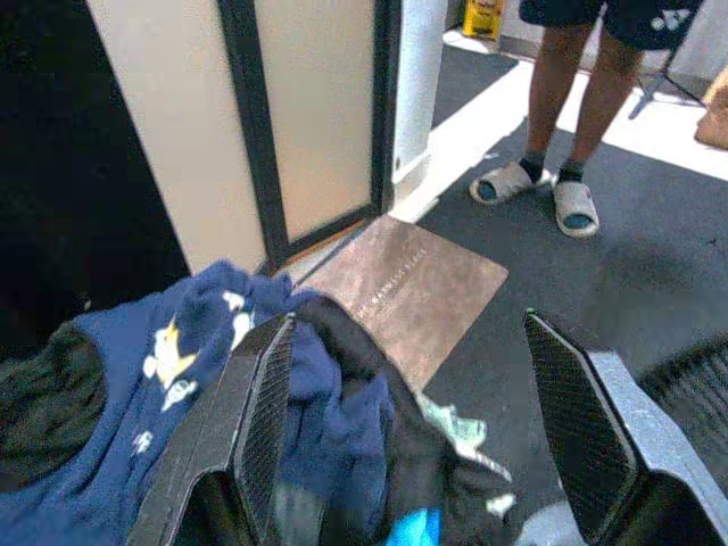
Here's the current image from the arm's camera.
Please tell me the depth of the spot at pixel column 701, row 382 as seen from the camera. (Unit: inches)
The camera is 12.5 inches from the spot at pixel column 701, row 382.
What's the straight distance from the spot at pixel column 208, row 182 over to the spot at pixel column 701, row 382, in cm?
Around 74.9 centimetres.
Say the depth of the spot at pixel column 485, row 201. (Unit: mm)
About 1241 millimetres from the camera.
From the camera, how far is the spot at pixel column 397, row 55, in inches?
Roughly 37.3 inches from the viewpoint.
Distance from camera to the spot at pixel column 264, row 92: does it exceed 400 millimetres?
yes
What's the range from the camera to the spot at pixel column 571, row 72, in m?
The depth is 1.075 metres.
